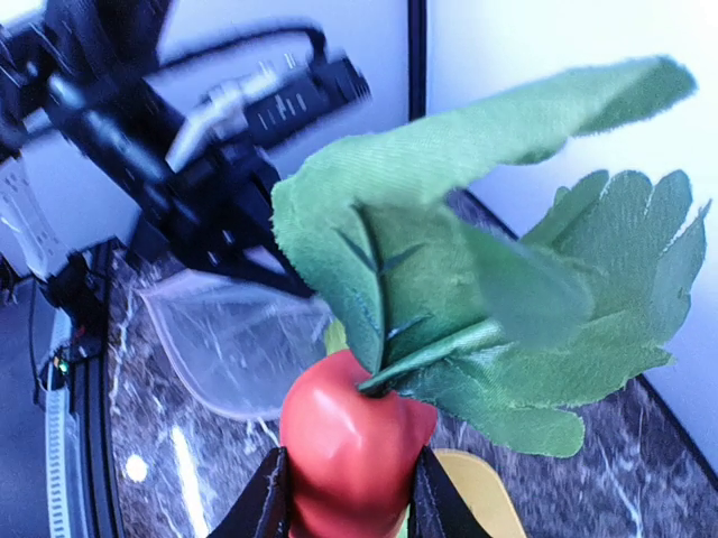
What's the camera's distance to point (123, 298)?
[a] 30.5 centimeters
[b] 60.2 centimeters
Answer:
b
What's the camera's distance to point (422, 502)?
[a] 3.6 centimeters
[b] 7.4 centimeters
Answer:
b
What's the camera's distance to point (186, 25)?
[a] 109.1 centimeters
[b] 53.1 centimeters
Answer:
b
What's the camera's distance to point (44, 435)?
[a] 15.1 centimeters
[b] 41.8 centimeters
[c] 69.4 centimeters
[d] 25.1 centimeters
Answer:
b
